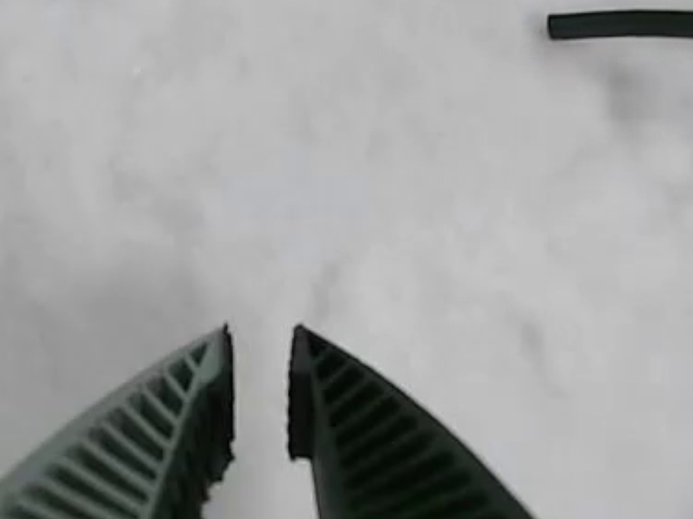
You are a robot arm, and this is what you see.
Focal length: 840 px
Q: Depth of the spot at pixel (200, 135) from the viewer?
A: 0.14 metres
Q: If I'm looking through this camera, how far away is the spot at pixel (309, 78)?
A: 0.14 metres
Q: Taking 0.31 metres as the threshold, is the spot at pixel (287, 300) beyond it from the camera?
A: no
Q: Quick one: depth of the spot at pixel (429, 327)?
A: 0.14 metres
